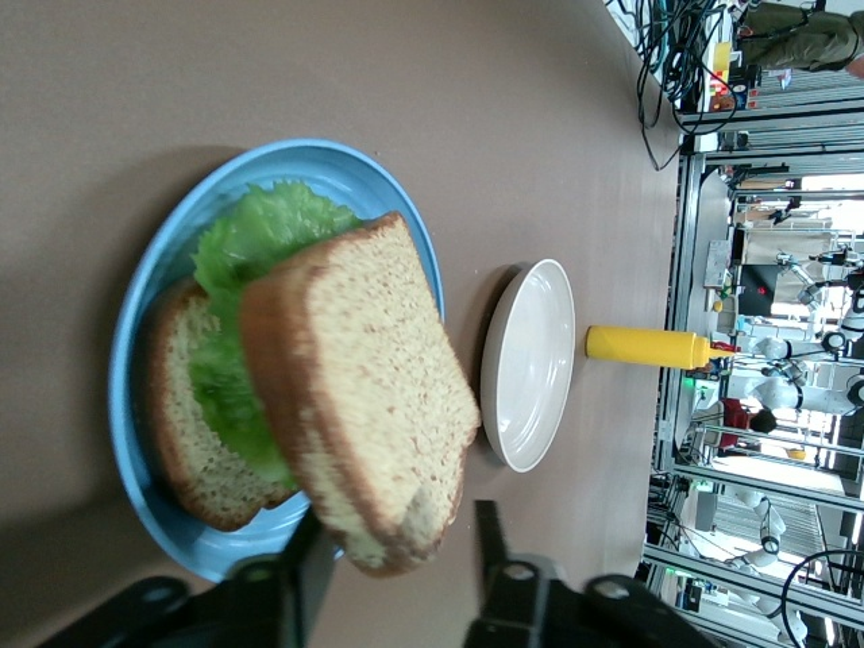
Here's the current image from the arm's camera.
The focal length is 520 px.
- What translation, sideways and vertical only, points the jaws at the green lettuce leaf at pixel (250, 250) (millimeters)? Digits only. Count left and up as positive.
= 58, 89
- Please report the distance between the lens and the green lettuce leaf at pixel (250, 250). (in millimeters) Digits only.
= 191
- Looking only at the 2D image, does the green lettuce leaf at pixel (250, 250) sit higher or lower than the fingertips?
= higher
